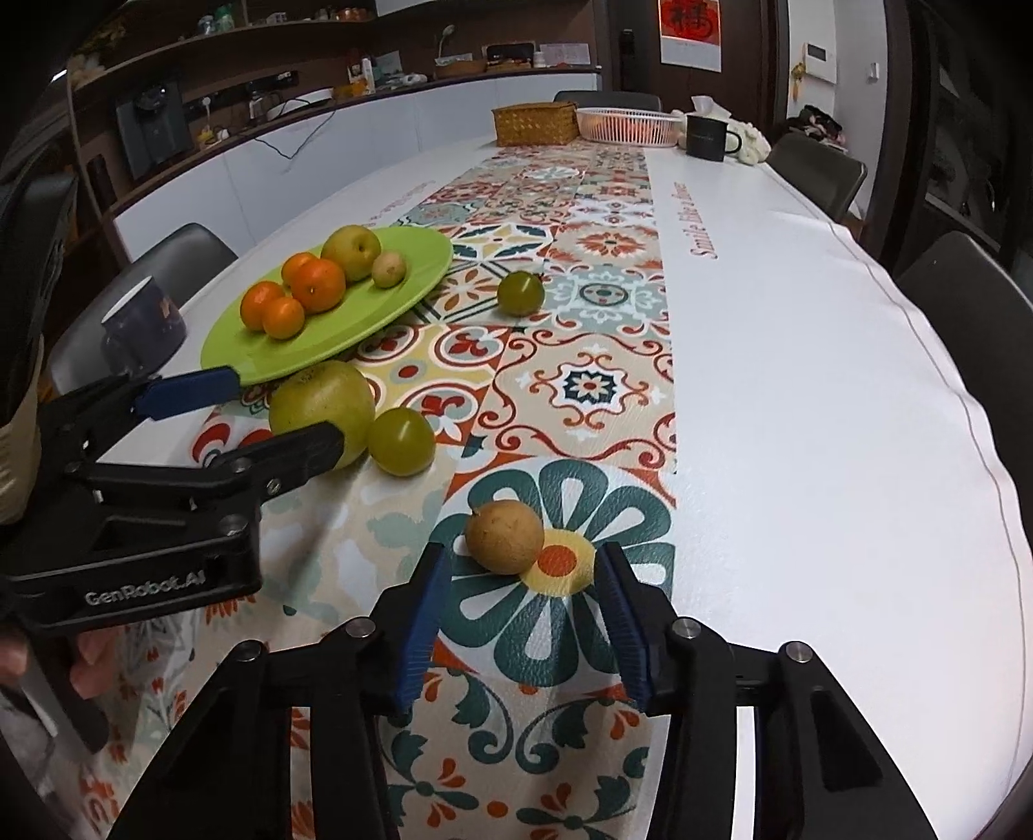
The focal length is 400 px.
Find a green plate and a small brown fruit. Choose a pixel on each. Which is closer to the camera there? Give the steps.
Green plate: pixel (367, 307), depth ~ 25.6 cm
Small brown fruit: pixel (503, 532), depth ~ 12.2 cm
Compare the depths: 12.2 < 25.6
Closer to the camera: small brown fruit
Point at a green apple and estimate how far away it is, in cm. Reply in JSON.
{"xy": [353, 246], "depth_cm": 25.8}
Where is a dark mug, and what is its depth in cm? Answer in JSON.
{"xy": [704, 141], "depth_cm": 55.8}
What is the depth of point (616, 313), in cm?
23.2
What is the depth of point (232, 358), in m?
0.23
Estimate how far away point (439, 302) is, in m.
0.26
